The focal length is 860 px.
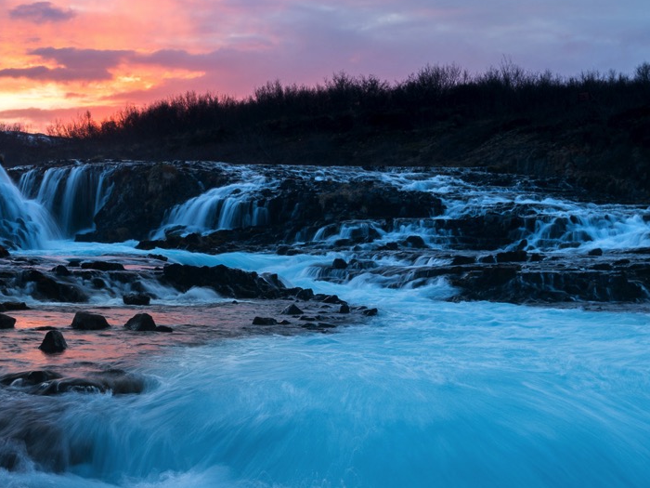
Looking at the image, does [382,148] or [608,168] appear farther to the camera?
[382,148]

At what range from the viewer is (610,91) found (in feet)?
169

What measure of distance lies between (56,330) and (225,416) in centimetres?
356

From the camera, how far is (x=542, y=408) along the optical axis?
8.36 metres

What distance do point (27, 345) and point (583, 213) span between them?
1953cm

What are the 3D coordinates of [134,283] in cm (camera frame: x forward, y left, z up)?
(1657, 374, -76)

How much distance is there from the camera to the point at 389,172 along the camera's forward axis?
126ft

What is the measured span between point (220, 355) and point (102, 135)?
6137 centimetres

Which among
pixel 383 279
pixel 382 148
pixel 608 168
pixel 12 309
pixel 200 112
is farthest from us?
pixel 200 112

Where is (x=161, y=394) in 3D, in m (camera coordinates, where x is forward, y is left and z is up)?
(8.33, 1.61, -1.48)

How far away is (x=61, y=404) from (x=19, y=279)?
337 inches

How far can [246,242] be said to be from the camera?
85.7 feet

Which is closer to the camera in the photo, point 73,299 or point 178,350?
point 178,350

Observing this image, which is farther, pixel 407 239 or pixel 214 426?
pixel 407 239

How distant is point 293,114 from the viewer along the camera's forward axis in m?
59.2

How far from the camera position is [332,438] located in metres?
7.43

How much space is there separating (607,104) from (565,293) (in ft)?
110

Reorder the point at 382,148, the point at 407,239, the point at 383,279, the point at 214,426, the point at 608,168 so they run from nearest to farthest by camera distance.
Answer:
1. the point at 214,426
2. the point at 383,279
3. the point at 407,239
4. the point at 608,168
5. the point at 382,148

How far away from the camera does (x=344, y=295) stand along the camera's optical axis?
17.8 m

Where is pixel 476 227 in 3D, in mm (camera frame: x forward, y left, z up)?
(25832, -4341, 467)

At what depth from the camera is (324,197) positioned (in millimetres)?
28812

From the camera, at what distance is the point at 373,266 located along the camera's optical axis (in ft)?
65.4

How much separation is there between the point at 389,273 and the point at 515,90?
39.7 metres
